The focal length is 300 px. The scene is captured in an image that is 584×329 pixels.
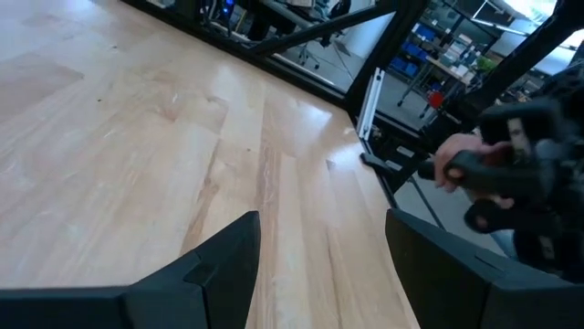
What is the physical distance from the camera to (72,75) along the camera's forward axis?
27.6 cm

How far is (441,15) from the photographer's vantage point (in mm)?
4282

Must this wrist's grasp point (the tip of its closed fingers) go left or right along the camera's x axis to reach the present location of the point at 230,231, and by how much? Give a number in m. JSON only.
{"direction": "left", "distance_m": 0.029}

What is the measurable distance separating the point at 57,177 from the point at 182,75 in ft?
0.78

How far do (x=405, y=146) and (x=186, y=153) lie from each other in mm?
527

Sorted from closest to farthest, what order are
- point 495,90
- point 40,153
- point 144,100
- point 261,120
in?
1. point 40,153
2. point 144,100
3. point 261,120
4. point 495,90

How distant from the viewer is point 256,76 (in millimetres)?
523

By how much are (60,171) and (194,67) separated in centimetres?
27.3

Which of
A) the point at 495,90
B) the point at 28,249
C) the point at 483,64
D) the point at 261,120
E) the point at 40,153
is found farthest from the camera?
the point at 483,64

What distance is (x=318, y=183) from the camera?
0.34 m

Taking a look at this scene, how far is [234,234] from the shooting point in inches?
3.30

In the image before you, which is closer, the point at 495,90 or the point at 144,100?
the point at 144,100

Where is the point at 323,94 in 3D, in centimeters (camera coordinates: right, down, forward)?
(5.9, -14.8, 59.8)

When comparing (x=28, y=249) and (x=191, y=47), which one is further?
(x=191, y=47)

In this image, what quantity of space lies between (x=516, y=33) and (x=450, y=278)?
17.463 ft

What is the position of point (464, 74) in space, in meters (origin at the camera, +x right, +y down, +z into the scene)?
(2.163, -1.180, 3.718)

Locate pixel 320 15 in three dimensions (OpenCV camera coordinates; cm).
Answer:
(9.1, -52.4, 101.8)

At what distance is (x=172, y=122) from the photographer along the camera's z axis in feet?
0.97

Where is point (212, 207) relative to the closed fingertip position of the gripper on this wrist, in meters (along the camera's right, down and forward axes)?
(-0.075, 0.013, 0.123)

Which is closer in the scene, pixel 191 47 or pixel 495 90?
pixel 191 47

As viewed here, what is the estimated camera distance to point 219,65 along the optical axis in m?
0.48

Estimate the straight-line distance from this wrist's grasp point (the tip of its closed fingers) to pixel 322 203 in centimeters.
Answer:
20.3

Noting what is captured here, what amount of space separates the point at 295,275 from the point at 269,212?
0.202ft

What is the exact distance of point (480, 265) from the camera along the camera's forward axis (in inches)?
2.50

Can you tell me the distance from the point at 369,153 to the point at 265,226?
0.973 feet

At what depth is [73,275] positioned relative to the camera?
151 mm

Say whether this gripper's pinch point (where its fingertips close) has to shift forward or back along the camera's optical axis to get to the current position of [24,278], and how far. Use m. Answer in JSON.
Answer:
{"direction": "forward", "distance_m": 0.031}
